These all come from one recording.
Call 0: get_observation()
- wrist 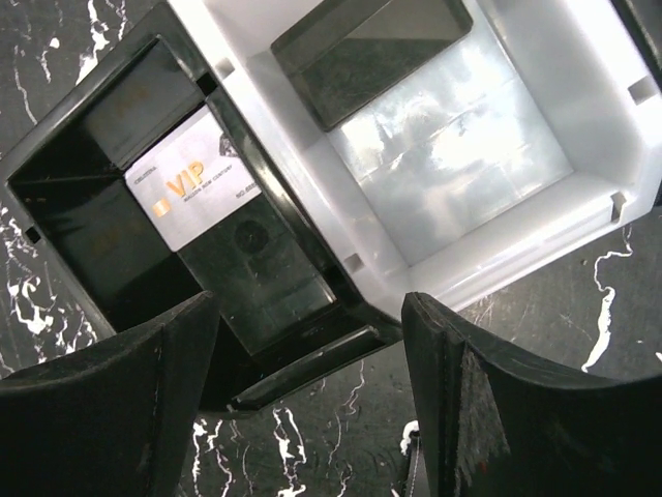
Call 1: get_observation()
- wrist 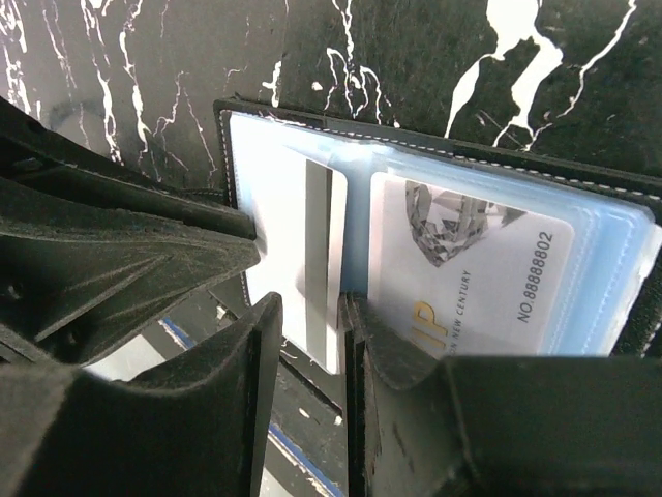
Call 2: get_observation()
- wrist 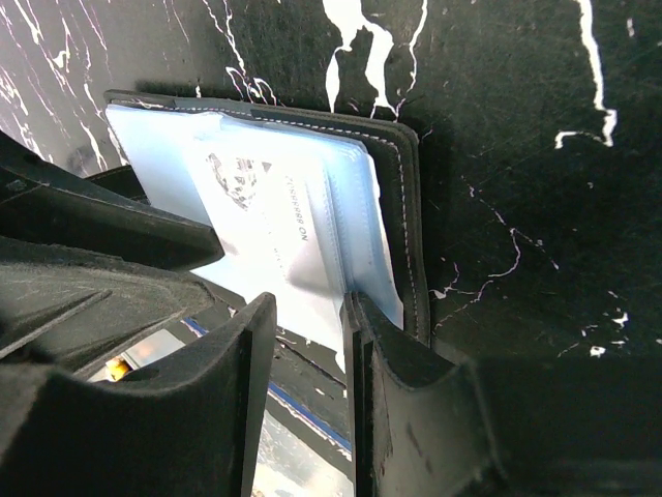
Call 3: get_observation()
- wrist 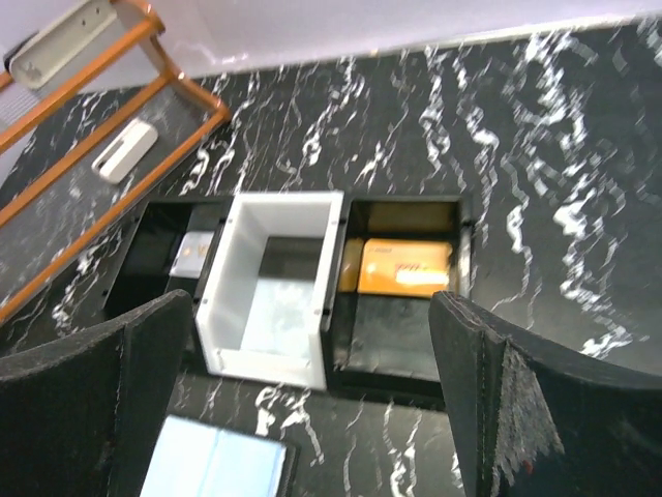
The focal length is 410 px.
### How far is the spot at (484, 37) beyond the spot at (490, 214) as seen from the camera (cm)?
12.3 centimeters

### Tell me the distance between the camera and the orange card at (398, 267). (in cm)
41.9 centimeters

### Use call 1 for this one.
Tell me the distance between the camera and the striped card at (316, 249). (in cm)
14.6 centimeters

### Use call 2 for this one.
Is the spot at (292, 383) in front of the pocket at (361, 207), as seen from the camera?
no

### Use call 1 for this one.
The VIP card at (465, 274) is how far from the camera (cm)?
10.8 centimeters

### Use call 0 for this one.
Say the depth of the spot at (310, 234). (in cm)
16.0 centimeters

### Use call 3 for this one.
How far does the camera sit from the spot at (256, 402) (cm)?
40.7 centimeters

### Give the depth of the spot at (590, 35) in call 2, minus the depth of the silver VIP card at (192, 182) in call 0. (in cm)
-17.3 centimeters

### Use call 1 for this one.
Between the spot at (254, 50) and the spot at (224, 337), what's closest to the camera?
the spot at (224, 337)

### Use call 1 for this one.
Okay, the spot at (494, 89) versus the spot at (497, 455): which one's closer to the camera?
the spot at (497, 455)

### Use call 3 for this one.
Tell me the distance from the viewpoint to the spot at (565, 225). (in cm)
40.7 centimeters

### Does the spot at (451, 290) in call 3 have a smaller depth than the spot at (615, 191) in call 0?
no

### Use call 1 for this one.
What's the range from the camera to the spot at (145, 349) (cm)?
36.8 centimeters

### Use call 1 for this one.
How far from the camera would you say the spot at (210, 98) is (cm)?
16.6 centimeters

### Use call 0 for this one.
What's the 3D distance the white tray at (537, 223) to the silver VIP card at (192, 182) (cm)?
18.8 centimeters

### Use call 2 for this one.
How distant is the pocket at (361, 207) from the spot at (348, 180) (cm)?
0.9 centimeters

